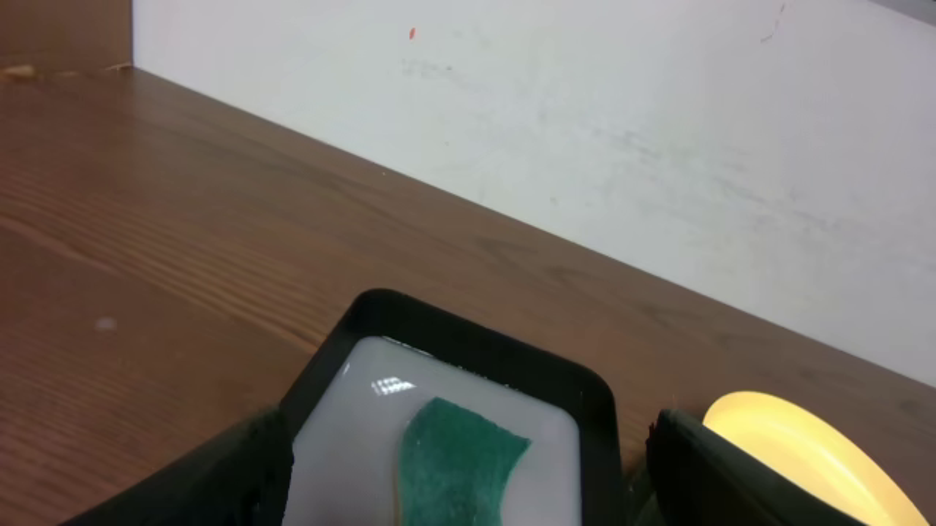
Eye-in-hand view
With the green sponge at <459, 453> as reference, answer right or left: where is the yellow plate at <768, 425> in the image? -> right
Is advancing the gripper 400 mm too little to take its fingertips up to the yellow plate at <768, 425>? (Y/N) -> N
